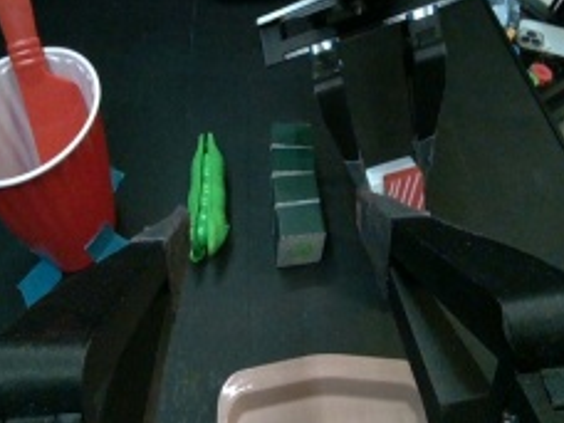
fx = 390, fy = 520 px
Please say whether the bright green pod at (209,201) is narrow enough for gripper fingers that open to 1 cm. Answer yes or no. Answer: no
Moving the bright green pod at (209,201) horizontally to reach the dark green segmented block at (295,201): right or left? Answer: right
